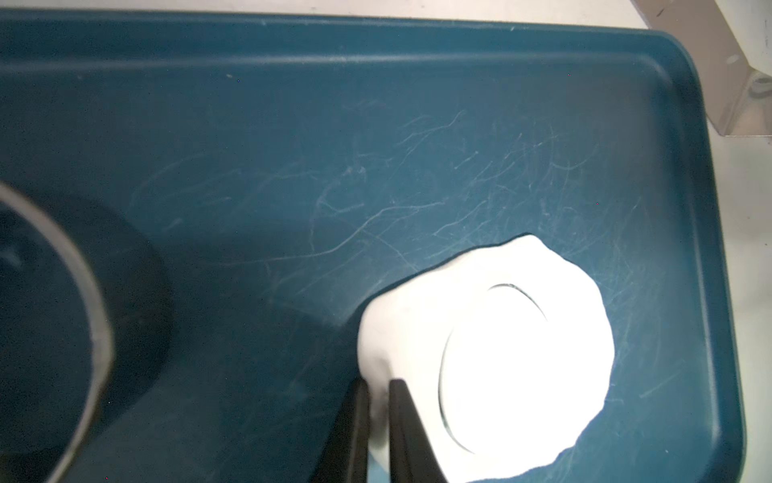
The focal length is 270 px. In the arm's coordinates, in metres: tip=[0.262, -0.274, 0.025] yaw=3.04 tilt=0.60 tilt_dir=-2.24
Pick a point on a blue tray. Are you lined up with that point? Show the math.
Blue tray: at (309, 155)
Where the gripper would land if lowered straight down: (381, 388)
Error right in the image ≈ -0.024 m
Error up in the image ≈ 0.078 m
Image right, in the arm's axes = (cos(yaw), sin(yaw)) = (cos(3.04), sin(3.04)) = (-0.995, 0.101)
Image up, in the arm's axes = (-sin(yaw), cos(yaw)) = (-0.101, -0.995)
Move = error right × image right + error up × image up = -0.024 × (-0.995, 0.101) + 0.078 × (-0.101, -0.995) = (0.016, -0.080) m
Goal = tip + move = (0.262, -0.274) + (0.016, -0.080) = (0.278, -0.354) m
Distance to move = √(0.016² + (-0.080)²) = 0.082 m
Lined up (within 0.02 m)? 0.082 ≥ 0.02, so no
